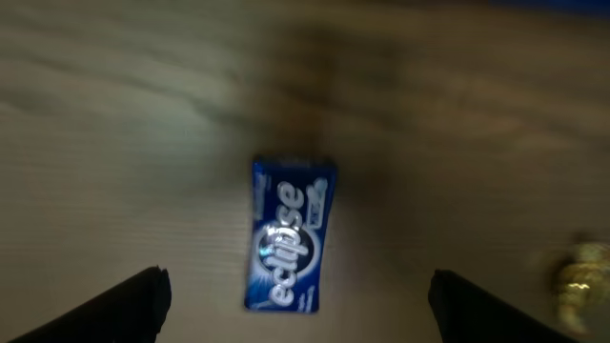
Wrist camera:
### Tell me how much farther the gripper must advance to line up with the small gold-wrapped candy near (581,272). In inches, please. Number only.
2.3

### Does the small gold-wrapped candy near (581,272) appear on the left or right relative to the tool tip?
right

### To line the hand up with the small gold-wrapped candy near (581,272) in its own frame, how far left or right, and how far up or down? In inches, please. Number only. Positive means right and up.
6.2, -2.3

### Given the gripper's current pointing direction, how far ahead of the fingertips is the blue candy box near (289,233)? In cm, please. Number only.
3.7

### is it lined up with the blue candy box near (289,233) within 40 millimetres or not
yes

